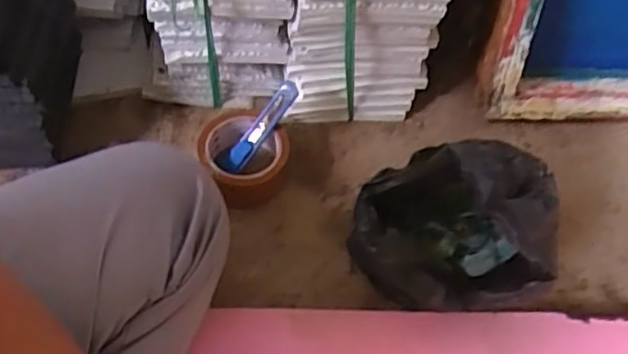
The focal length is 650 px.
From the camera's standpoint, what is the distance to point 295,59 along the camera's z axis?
712mm

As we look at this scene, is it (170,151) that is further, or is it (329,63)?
(329,63)

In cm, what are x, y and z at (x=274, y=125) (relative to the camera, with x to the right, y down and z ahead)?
(-4.3, -5.6, 69.9)

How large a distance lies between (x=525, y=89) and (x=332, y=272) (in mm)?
319

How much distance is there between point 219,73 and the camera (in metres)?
0.721

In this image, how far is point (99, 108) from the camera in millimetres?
775

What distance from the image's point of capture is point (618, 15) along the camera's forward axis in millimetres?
750

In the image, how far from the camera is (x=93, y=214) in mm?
496

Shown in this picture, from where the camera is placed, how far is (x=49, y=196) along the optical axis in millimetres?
499

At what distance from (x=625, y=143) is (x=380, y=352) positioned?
1.359ft

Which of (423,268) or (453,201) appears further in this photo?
(453,201)

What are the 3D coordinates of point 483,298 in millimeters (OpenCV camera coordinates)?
(154, 111, 590)

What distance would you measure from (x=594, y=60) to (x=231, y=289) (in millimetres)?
508

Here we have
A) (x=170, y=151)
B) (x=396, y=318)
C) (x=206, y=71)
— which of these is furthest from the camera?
(x=206, y=71)

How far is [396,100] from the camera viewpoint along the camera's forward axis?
763 mm

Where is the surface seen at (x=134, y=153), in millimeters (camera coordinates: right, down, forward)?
(-151, -20, 543)

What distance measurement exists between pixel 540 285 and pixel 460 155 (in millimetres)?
133

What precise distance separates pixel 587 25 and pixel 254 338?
0.516 meters

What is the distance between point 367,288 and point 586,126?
34.9 cm

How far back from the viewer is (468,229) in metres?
0.656

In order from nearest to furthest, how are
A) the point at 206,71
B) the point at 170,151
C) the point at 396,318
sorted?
the point at 170,151 < the point at 396,318 < the point at 206,71

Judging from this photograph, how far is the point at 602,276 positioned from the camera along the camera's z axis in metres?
0.697

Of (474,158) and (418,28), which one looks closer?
(474,158)
